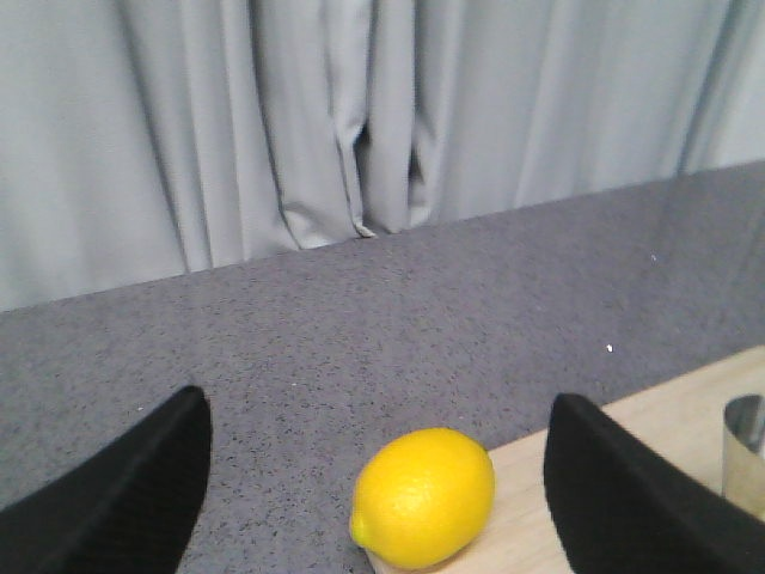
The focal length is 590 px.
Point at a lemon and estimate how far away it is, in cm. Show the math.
Position in the image: (423, 495)
Endpoints: (367, 463), (480, 531)
Apparent size = √((480 - 367)² + (531 - 463)²) = 132 px
Physical size ≈ 7.0 cm
Depth = focal length × physical size / apparent size = 590 × 7.0 / 132 = 31.3 cm
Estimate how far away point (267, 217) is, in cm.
61.1
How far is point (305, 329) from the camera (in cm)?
53.7
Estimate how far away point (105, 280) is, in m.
0.58
